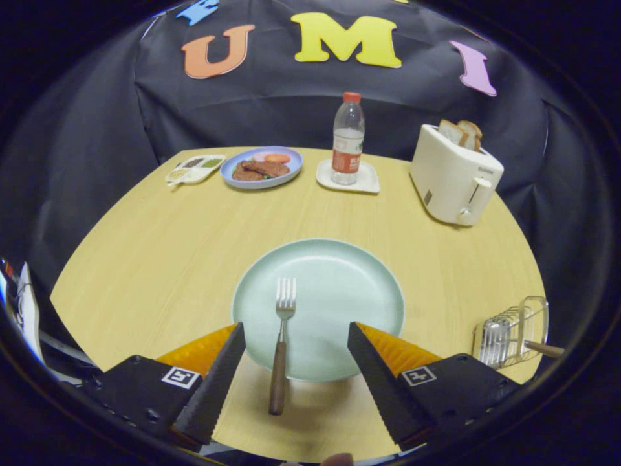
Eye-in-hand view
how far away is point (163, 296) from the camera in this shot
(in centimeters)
23 centimeters.
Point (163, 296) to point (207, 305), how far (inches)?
3 inches
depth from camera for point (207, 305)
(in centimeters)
The depth is 23 centimeters.
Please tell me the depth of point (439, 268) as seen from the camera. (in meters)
Looks like 0.29 meters.
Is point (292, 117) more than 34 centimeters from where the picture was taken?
Yes
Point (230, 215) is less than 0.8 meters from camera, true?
Yes
